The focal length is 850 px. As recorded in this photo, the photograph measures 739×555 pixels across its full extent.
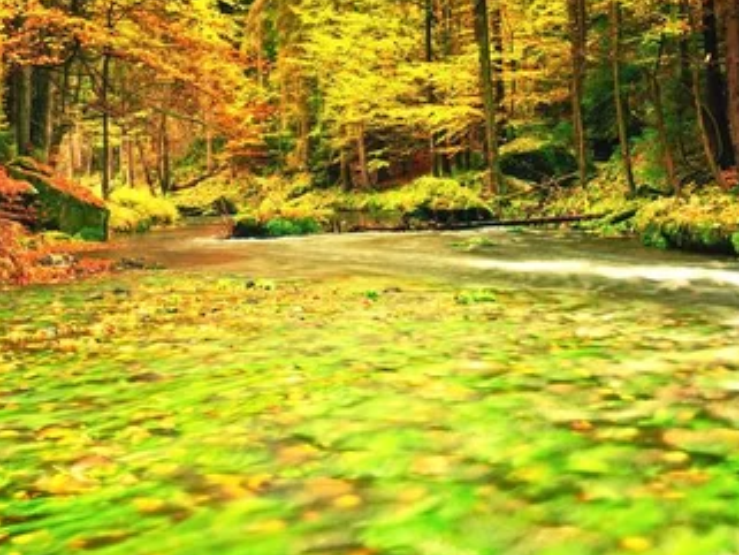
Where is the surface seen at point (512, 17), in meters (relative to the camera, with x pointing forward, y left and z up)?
(26.19, -4.55, 8.28)

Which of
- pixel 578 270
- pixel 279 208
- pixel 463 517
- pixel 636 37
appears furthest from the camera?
pixel 279 208

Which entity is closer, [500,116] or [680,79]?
[680,79]

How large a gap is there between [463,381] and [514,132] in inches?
946

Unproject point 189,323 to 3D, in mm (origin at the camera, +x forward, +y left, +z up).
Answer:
(7717, 1578, -392)

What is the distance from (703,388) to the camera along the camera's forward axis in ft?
15.4

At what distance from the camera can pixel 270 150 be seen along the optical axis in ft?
134

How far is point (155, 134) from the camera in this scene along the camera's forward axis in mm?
43489

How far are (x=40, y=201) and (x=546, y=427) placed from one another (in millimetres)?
17021

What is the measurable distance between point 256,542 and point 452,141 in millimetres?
29544

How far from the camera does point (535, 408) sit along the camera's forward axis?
14.6ft

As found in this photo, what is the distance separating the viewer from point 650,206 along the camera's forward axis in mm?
15558

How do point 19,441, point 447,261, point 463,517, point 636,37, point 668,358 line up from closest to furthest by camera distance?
point 463,517 → point 19,441 → point 668,358 → point 447,261 → point 636,37

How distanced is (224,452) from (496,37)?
81.4ft

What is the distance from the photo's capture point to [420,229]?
835 inches

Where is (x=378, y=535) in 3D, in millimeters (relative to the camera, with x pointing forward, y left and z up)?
(3017, -38, -878)

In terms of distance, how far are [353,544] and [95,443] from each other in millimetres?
1766

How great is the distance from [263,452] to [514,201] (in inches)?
784

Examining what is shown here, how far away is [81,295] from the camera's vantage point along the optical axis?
995 cm

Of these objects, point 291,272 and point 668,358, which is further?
point 291,272

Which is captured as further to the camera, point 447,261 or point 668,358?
point 447,261

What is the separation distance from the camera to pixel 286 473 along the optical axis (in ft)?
12.1

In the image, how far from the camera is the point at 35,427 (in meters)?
4.53
